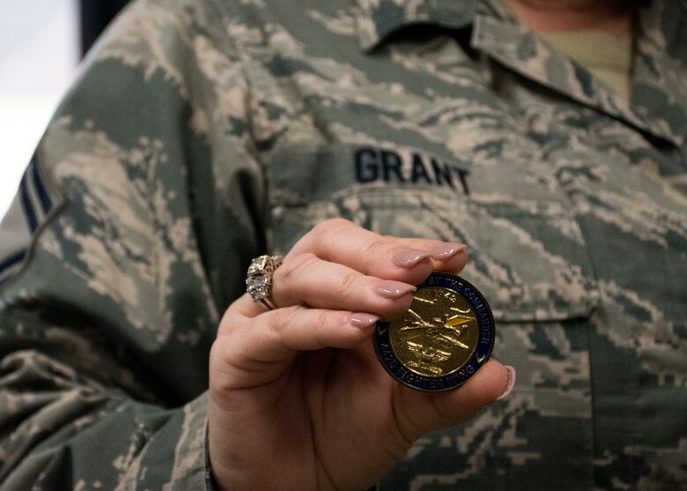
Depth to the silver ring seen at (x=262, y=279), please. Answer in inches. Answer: Roughly 17.3 in.
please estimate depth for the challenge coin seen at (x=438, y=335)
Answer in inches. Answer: Roughly 17.0 in.
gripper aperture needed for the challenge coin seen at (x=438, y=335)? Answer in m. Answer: Roughly 0.043 m.
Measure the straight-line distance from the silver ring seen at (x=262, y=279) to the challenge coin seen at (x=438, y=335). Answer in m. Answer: Roughly 0.067 m.
